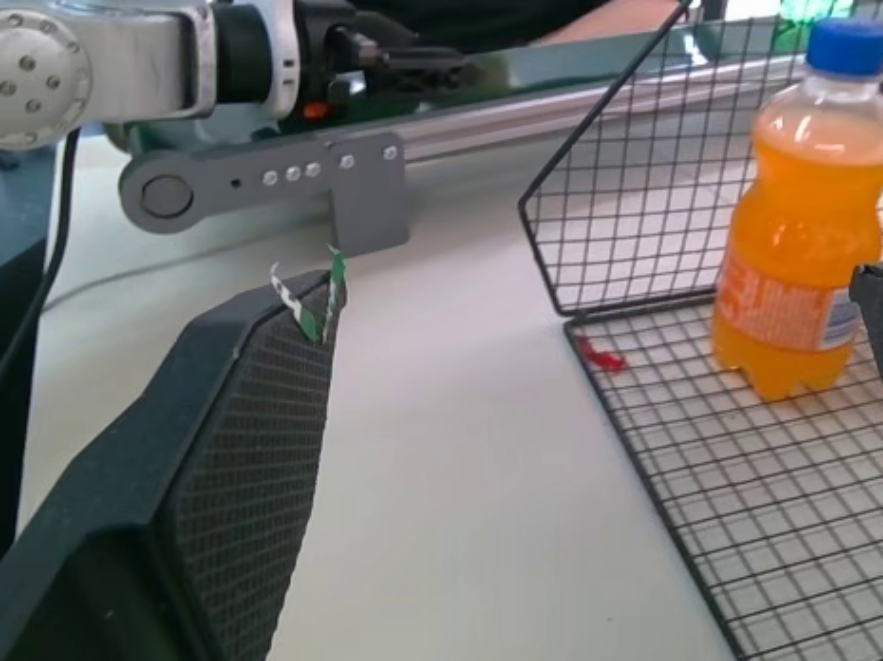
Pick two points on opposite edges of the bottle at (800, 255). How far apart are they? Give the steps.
Physical size ≈ 16.9 cm
Opposite edges: (763, 399), (861, 20)
Size in pixels = √((861 - 763)² + (399 - 20)²) = 391 px
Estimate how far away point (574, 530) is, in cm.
28.9
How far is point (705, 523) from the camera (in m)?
0.293
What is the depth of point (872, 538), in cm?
28.8
